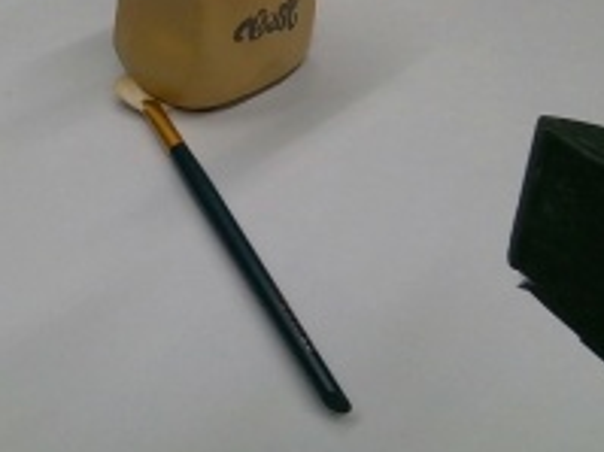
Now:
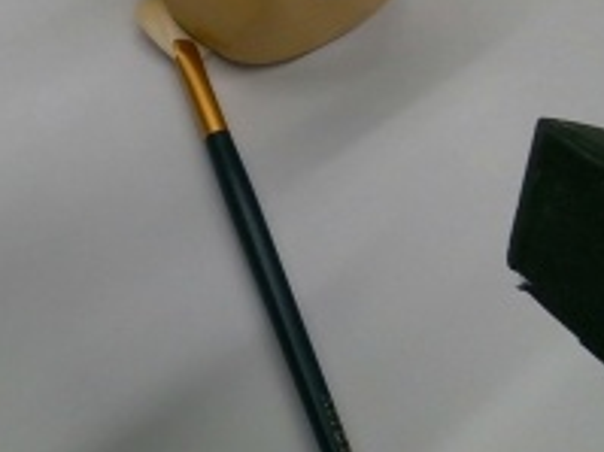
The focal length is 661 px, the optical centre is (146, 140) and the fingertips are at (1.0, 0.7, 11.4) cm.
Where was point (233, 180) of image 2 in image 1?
[197, 177]
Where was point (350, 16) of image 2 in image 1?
[273, 69]
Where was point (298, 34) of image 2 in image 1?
[232, 78]
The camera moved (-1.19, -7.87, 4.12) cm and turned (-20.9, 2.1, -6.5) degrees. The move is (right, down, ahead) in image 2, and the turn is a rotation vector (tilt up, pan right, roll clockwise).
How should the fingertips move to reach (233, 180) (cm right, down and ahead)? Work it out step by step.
Match in image 1: (197, 177)
Lens distortion: small
With the camera's turn undone = (197, 177) rotated by (20.9, -2.1, 6.5) degrees = (184, -66)
Shift in y = -66 − 180 = -246 px
Pixels from centre = -66 − 140 = -206 px
Depth = (focal length × move down − pixels from centre × move ahead) / shift = (661 × (-7.87) − (-206) × 4.12) / (-246) = (-5202.07 − (-848.72)) / (-246) = -4353.35 / (-246) = 17.7 cm
Right of the camera = (x − centre x) × depth / focal length = (233 − 146) × 17.7 / 661 = 2.3 cm
Down from the camera = (y − centre y) × depth / focal length = (180 − 140) × 17.7 / 661 = 1.1 cm
From the fingertips = (right, down, depth) − fingertips = (2.3, 1.1, 17.7) − (1.0, 0.7, 11.4) = (1.3, 0.4, 6.3) cm
Would closing now pinch that exact spot? no
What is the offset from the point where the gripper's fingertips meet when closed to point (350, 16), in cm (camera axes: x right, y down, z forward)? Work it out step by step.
Match in image 1: (273, 69)
Lens distortion: small
With the camera's turn undone = (273, 69) rotated by (20.9, -2.1, 6.5) degrees = (283, -179)
Shift in y = -179 − 16 = -195 px
Pixels from centre = -179 − 140 = -319 px
Depth = (focal length × move down − pixels from centre × move ahead) / shift = (661 × (-7.87) − (-319) × 4.12) / (-195) = (-5202.07 − (-1314.28)) / (-195) = -3887.79 / (-195) = 19.9 cm
Right of the camera = (x − centre x) × depth / focal length = (350 − 146) × 19.9 / 661 = 6.1 cm
Down from the camera = (y − centre y) × depth / focal length = (16 − 140) × 19.9 / 661 = -3.7 cm
From the fingertips = (right, down, depth) − fingertips = (6.1, -3.7, 19.9) − (1.0, 0.7, 11.4) = (5.1, -4.4, 8.5) cm
Would closing now pinch that exact spot? no
